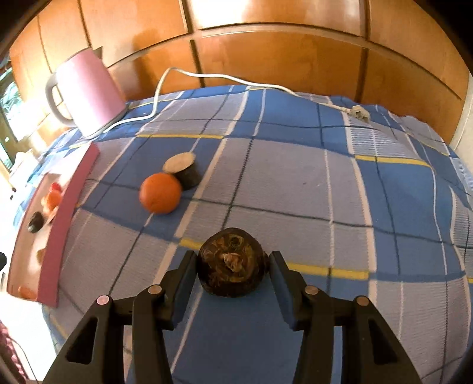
Between saying the pink kettle is on the photo's right and saying it is on the photo's left, which is the mistake, the second or the first?
A. the first
B. the second
A.
Suppose a sound pulse were emitted from the camera. Which would it hit sooner, the pink kettle or the dark round fruit at x=232, y=261?
A. the dark round fruit
B. the pink kettle
A.
If the dark round fruit at x=232, y=261 were slid straight toward the pink kettle, would it move left or right across the image?
A. right
B. left
B.
A list sorted from nearest to farthest from the camera puts the pink kettle before the dark round fruit at x=232, y=261. Is that order correct or wrong?
A. correct
B. wrong
B.
With pixel rows counted downward from the top edge, which has the larger row number, the pink kettle or the dark round fruit at x=232, y=261?
A. the dark round fruit
B. the pink kettle
A.
